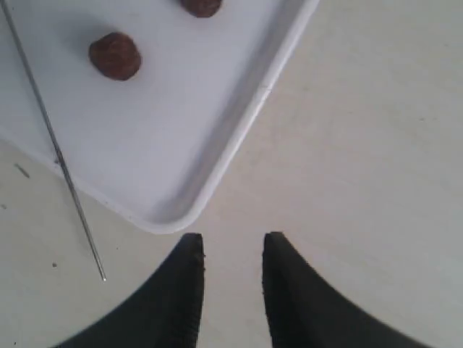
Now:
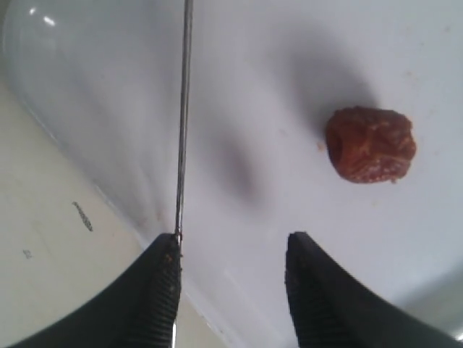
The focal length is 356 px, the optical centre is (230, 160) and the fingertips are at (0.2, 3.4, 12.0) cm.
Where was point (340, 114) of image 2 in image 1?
[92, 45]
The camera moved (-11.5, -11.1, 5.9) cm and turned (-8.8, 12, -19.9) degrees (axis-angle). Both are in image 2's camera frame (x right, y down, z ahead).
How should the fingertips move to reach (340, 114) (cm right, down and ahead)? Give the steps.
Match in image 1: (92, 45)
Lens distortion: small
Without the rotation = (92, 45) rotated by (8.8, -12, 19.9) degrees = (53, -98)
Shift in x = 53 - 340 = -287 px
Pixels from centre = 53 - 230 = -177 px
Depth = (focal length × move right - pixels from centre × move ahead) / shift = (356 × (-11.5) - (-177) × 5.9) / (-287) = (-4094 - (-1044.3)) / (-287) = -3049.7 / (-287) = 10.6 cm
Right of the camera = (x - centre x) × depth / focal length = (340 - 230) × 10.6 / 356 = 3.3 cm
Down from the camera = (y - centre y) × depth / focal length = (114 - 160) × 10.6 / 356 = -1.4 cm
Offset = (right, down, depth) - fingertips = (3.3, -1.4, 10.6) - (0.2, 3.4, 12.0) = (3.1, -4.8, -1.4) cm
Is that point where the fingertips would close? no
